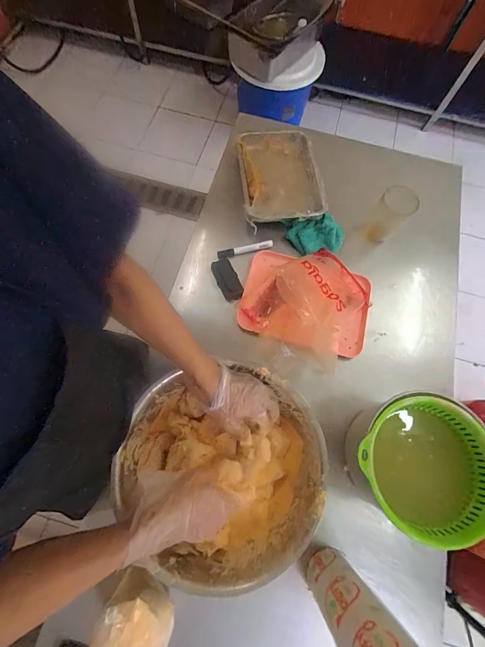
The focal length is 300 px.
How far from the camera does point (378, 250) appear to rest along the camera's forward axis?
0.898 meters

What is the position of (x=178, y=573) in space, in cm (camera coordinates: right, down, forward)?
(-9.8, 38.3, 45.6)

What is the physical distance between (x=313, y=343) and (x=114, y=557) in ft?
1.603

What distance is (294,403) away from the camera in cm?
54.2

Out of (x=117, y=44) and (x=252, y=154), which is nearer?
(x=252, y=154)

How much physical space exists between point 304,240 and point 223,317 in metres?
0.296

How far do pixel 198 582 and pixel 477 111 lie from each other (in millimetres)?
2979

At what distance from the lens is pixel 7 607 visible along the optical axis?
0.949 feet

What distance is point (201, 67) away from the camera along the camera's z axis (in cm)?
200.7

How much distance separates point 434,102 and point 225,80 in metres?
1.417

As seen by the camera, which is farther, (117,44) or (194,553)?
(117,44)

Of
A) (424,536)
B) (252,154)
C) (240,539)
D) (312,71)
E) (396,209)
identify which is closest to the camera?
(424,536)

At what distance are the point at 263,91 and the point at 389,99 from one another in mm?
1036

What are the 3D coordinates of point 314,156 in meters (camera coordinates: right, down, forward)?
(0.197, -0.460, 0.818)

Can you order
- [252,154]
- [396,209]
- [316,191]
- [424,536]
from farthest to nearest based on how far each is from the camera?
[252,154]
[316,191]
[396,209]
[424,536]

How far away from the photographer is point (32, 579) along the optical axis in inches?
12.18

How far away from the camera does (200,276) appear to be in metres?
0.744

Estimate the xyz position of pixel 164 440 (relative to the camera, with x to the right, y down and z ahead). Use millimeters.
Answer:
(-152, 225, 573)

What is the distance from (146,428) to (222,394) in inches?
7.46

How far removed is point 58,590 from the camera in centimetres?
31.0

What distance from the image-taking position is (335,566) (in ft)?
1.666

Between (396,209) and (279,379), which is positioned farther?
(396,209)

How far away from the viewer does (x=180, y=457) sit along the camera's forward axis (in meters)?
0.525
